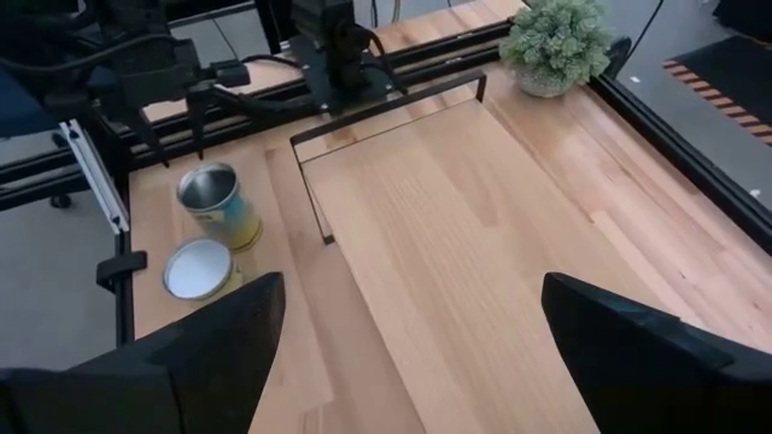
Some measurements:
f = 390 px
How close are the fingertips to the can seen at (212, 200), distance-wise, in cm? Answer in JSON.
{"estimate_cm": 38.4}

